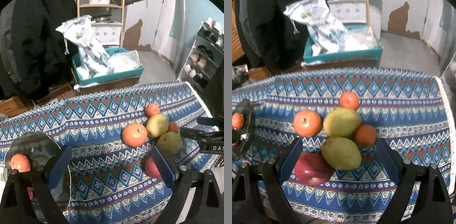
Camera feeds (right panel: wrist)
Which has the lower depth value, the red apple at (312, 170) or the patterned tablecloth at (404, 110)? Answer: Pretty sure it's the red apple.
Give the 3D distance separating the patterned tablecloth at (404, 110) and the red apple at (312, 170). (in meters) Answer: The distance is about 0.258 m.
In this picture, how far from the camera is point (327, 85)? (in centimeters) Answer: Looks like 29.1 cm.
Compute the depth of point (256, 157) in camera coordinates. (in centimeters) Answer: It's about 19.8 cm away.
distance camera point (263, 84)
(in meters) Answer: Looks like 0.325 m.
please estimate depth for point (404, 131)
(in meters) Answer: Close to 0.231 m.
